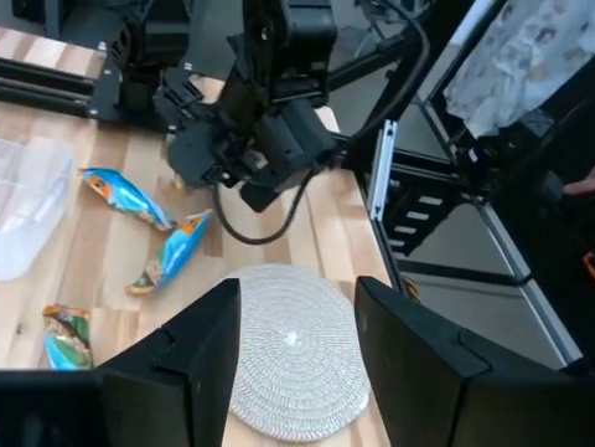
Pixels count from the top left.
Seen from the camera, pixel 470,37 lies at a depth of 288.2 cm.
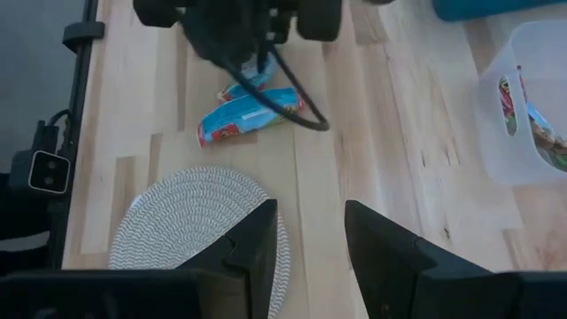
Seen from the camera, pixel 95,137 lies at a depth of 36.5 cm.
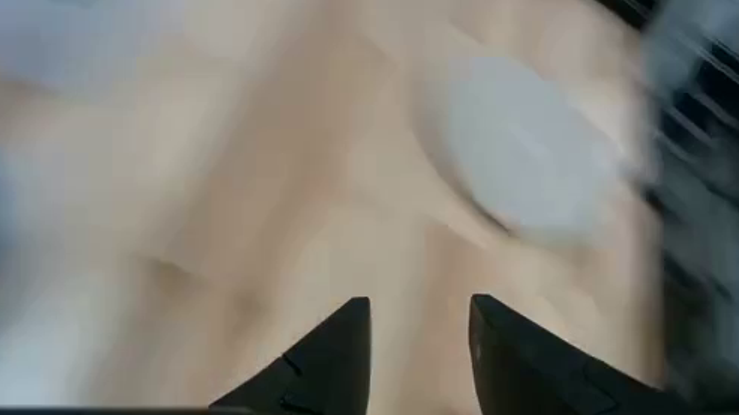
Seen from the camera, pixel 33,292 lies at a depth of 25.1 cm.
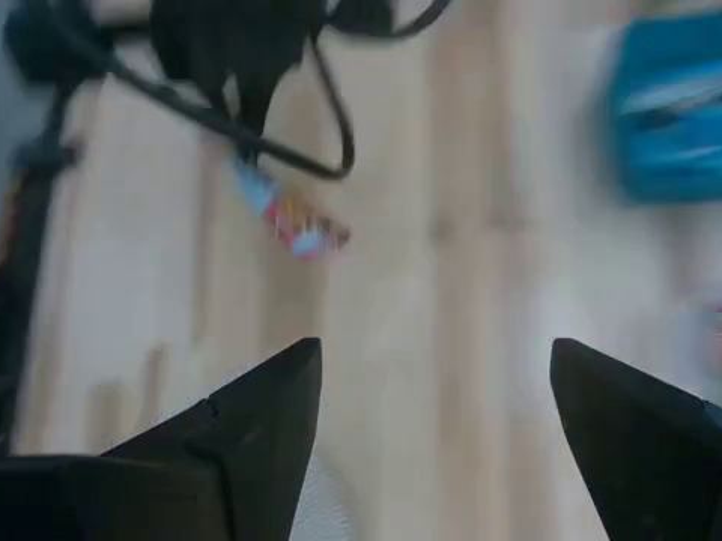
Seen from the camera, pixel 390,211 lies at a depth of 39.3 cm.
